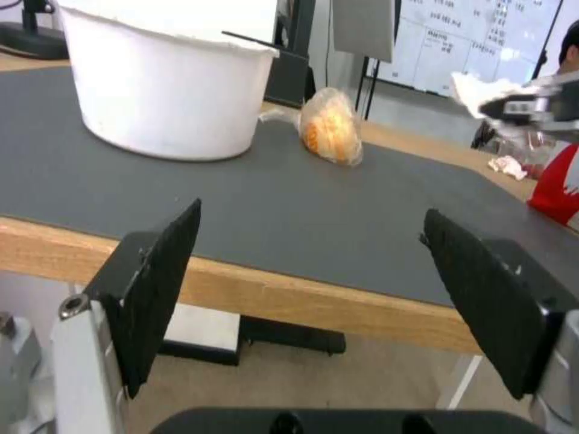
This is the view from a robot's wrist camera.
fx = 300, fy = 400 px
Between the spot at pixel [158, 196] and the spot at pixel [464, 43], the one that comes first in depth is the spot at pixel [158, 196].
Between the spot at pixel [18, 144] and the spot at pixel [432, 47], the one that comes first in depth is the spot at pixel [18, 144].
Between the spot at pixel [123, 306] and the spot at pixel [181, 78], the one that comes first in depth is the spot at pixel [123, 306].
